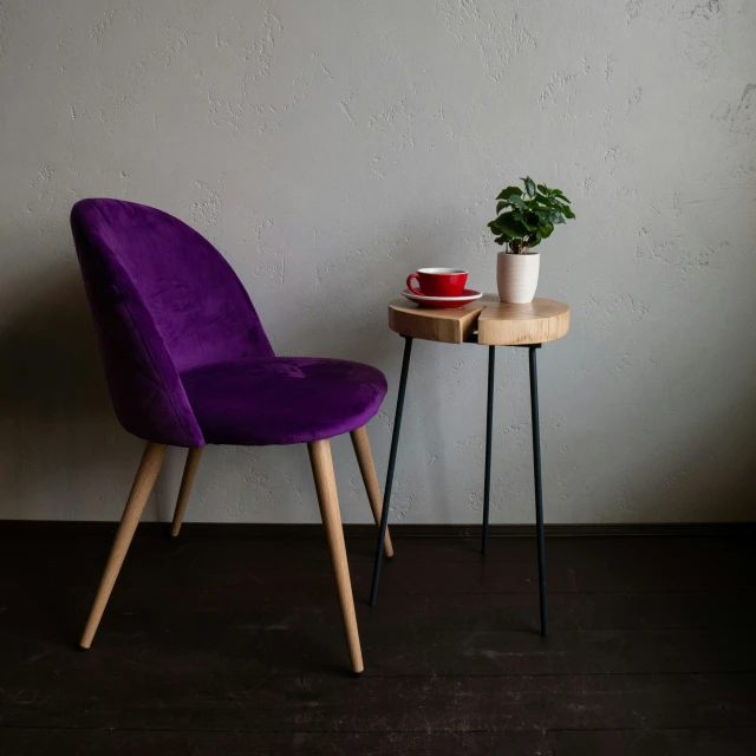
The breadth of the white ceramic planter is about 0.08 metres.
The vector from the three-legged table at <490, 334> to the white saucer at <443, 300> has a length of 0.15 metres.
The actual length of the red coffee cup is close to 0.11 metres.
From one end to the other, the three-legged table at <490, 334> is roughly 0.59 metres.
